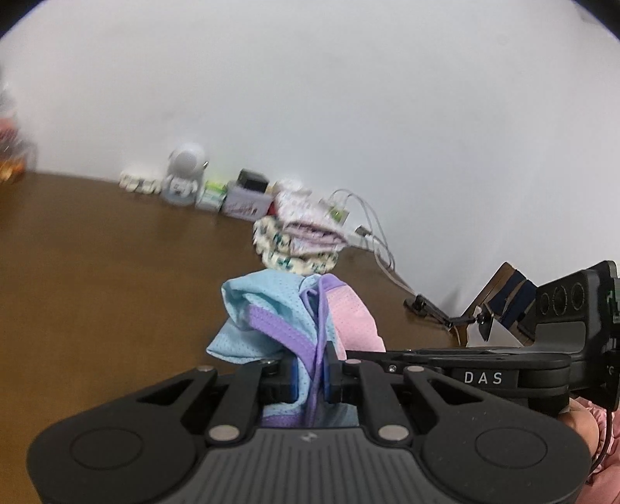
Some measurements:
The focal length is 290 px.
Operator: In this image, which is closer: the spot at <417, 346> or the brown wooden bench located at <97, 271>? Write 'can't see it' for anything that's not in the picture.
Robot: brown wooden bench located at <97, 271>
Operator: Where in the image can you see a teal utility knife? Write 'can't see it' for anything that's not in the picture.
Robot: can't see it
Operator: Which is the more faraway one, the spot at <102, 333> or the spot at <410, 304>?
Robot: spot at <410, 304>
